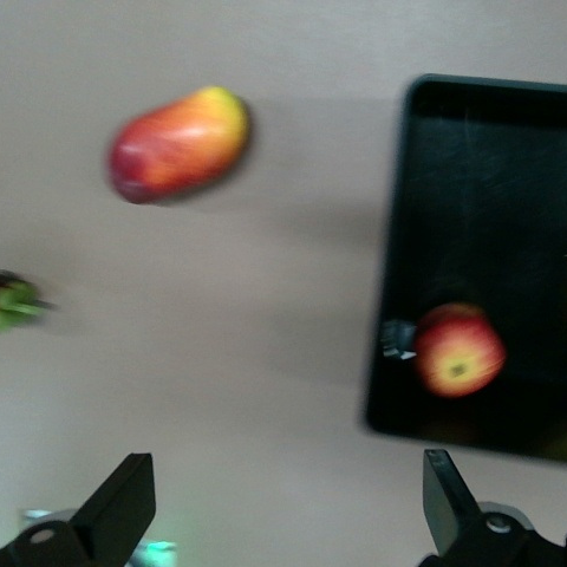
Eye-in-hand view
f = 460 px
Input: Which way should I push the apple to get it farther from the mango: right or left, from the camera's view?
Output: right
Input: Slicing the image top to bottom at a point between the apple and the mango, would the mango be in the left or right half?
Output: left
